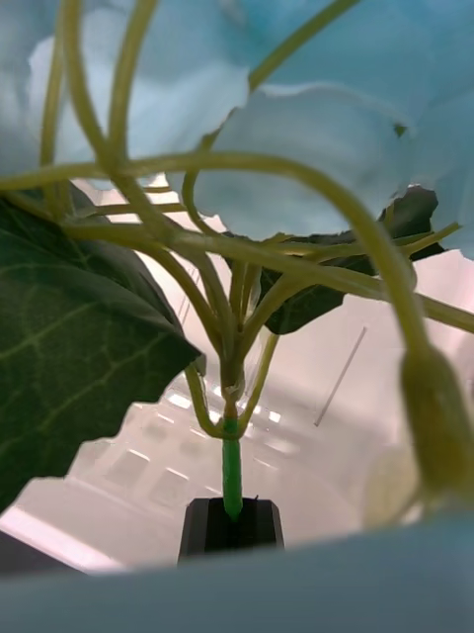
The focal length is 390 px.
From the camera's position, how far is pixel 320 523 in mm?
253

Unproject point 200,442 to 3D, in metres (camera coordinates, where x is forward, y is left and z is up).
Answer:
(0.260, 0.023, -0.085)

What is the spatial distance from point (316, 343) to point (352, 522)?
12.6 centimetres

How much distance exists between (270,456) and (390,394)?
3.55 inches

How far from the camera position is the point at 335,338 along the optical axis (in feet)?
0.792

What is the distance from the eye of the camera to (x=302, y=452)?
26.5cm

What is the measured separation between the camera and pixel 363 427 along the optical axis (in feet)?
0.828

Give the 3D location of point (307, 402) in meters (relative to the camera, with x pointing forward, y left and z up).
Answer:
(0.255, -0.048, -0.056)

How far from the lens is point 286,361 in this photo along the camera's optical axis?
9.89 inches

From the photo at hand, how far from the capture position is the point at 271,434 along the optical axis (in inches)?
10.45

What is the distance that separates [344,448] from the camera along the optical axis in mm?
258

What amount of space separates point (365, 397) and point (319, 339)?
4.8cm

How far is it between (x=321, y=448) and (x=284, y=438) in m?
0.025

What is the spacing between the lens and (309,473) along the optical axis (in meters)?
0.265

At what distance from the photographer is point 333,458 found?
26.1 centimetres

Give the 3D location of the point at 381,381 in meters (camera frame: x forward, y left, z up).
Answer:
(0.243, -0.092, -0.041)

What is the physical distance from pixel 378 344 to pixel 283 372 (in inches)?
2.42
